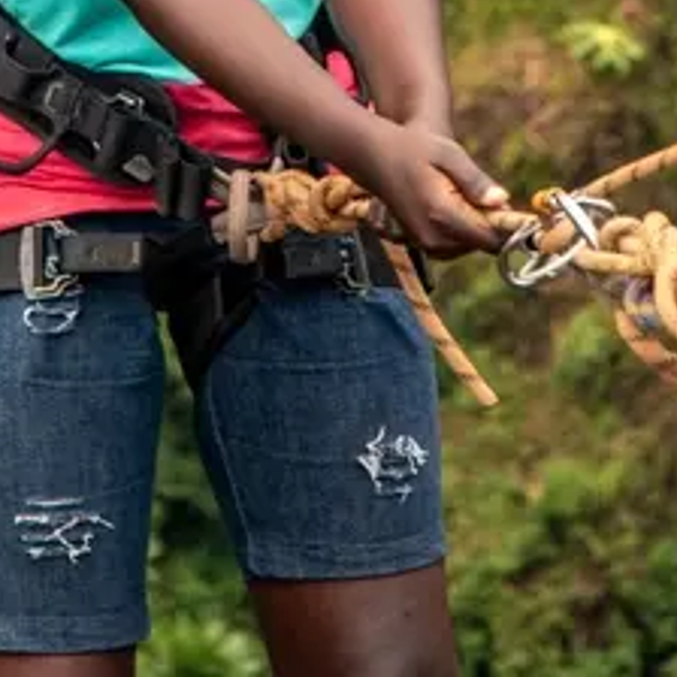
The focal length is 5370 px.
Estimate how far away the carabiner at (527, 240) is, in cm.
563.7
